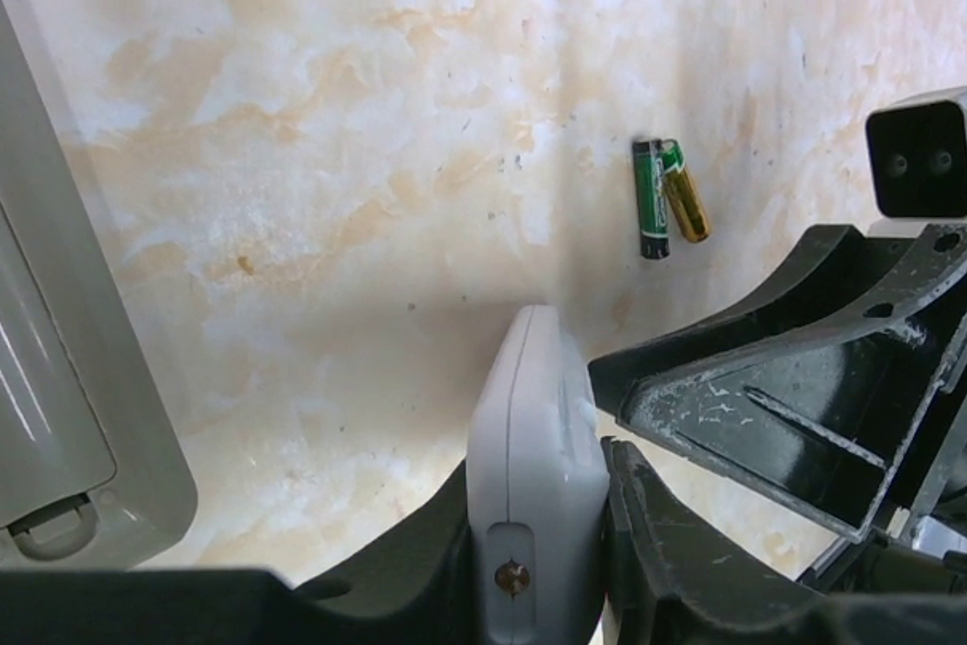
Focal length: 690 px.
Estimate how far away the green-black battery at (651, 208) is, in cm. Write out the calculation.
Physical span ~ 4.2 cm
Edge pixels: (646, 140), (655, 259)
Span in the image = sqrt((655 - 646)**2 + (259 - 140)**2) = 119 px
Depth = focal length * physical span / span in the image = 690 * 4.2 / 119 = 24.4 cm
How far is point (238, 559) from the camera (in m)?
0.17
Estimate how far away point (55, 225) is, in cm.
11.4
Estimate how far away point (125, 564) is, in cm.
13.0
